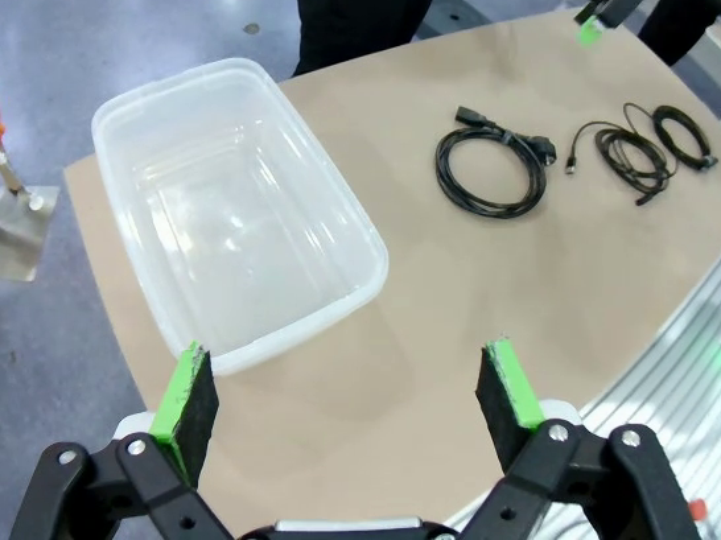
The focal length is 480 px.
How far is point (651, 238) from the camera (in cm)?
63.2
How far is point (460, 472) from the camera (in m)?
0.44
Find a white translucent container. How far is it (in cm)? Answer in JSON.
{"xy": [252, 246], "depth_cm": 53.4}
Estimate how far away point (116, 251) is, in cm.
52.0
